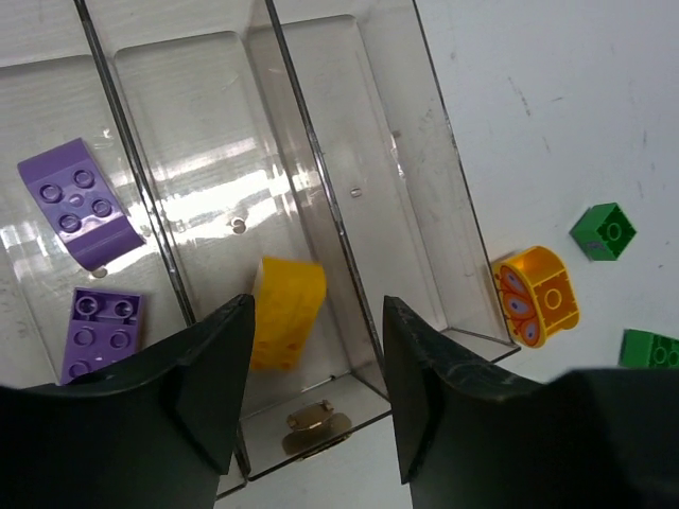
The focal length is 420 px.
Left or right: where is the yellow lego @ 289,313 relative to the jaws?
left
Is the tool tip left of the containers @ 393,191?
Yes.
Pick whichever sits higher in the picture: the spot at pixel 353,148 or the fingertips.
The spot at pixel 353,148.
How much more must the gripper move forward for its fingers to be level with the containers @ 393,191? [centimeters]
13.0
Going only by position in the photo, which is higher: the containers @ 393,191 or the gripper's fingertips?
The containers @ 393,191.
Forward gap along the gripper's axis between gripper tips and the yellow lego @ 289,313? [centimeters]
2.4
